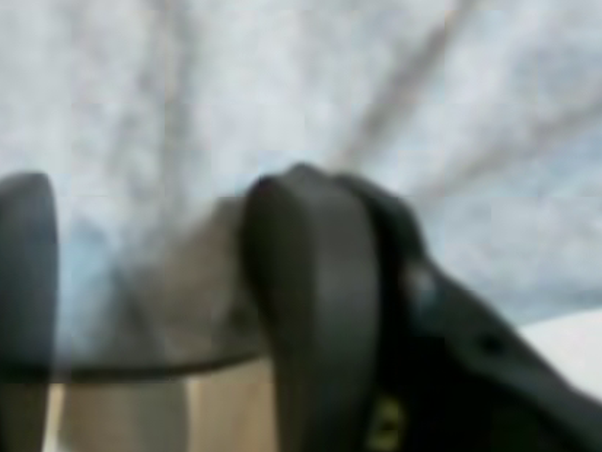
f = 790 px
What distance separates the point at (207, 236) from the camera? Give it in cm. 12.3 centimetres.
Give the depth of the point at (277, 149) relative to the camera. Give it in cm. 13.6 centimetres.
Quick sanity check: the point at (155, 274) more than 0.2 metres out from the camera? No.
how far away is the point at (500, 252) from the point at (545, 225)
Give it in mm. 8 millimetres.
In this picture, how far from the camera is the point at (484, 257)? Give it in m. 0.126 metres.
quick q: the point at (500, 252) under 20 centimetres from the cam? Yes.
